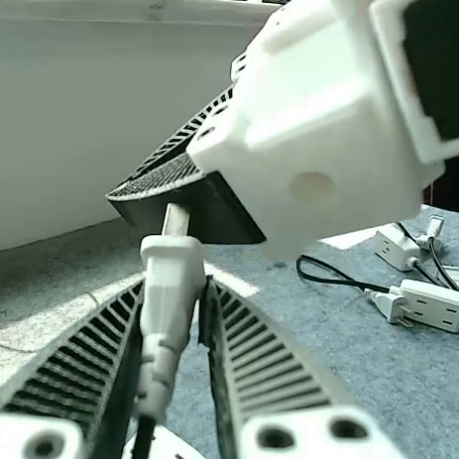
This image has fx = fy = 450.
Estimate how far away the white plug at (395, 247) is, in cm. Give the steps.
Actual size ≈ 3.6 cm
Edges: (385, 260), (405, 236)
Apparent size = √((405 - 385)² + (260 - 236)²) = 31 px
Distance from the camera = focal length × actual size / apparent size = 450 × 3.6 / 31 = 52.3 cm
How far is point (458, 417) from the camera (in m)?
0.309
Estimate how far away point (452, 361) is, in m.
0.366
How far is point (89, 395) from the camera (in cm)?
8.6
